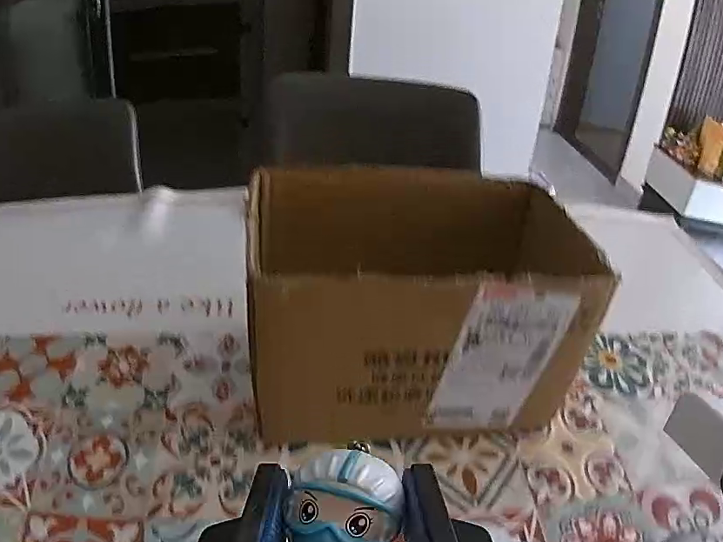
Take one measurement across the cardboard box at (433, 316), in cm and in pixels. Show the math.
Physical span ≈ 20.5 cm
Opposite edges: (431, 171), (435, 430)
Span in the image = √((435 - 431)² + (430 - 171)²) = 259 px
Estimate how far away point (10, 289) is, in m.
0.519
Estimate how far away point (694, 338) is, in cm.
52.8
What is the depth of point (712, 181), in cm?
204.8
